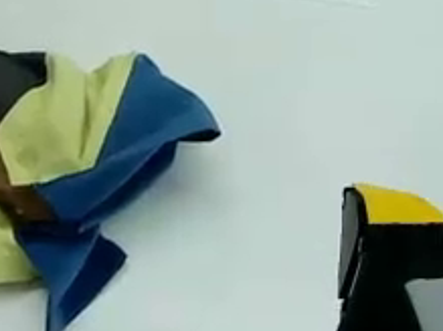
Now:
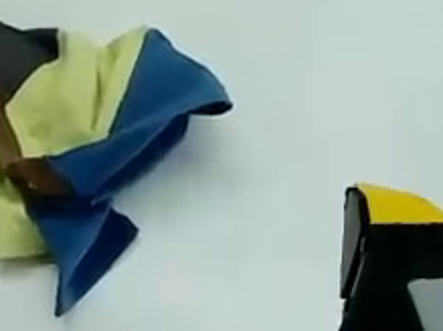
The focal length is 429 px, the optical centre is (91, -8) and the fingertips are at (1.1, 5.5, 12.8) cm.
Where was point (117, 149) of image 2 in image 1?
[104, 178]
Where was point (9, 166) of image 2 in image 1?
out of view
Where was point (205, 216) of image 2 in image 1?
[193, 242]
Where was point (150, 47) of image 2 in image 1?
[139, 73]
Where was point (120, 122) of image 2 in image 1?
[108, 149]
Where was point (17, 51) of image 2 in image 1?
[5, 75]
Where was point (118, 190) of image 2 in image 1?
[105, 217]
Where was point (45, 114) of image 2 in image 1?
[32, 139]
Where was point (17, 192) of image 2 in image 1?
[5, 218]
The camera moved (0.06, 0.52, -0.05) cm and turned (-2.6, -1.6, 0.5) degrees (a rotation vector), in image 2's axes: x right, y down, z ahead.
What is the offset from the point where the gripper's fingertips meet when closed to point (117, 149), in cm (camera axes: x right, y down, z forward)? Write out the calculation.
Same point in image 1: (104, 178)
Lens distortion: too large to triangulate
Depth by eye ≈ 25.0 cm
Right of the camera ≈ 1.6 cm
Down from the camera ≈ 9.6 cm
Offset = (right, down, depth) - fingertips = (1.6, 9.6, 25.0) - (1.1, 5.5, 12.8) = (0.5, 4.1, 12.2) cm
If I closed now, would that point be between the fingertips? no
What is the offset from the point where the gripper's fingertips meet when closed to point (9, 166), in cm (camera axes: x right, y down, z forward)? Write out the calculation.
Same point in image 1: out of view, so can't triangulate
Depth by eye ≈ 25.9 cm
Right of the camera ≈ -5.3 cm
Down from the camera ≈ 11.3 cm
Offset = (right, down, depth) - fingertips = (-5.3, 11.3, 25.9) - (1.1, 5.5, 12.8) = (-6.4, 5.8, 13.1) cm
If I closed now, would that point be between the fingertips? no
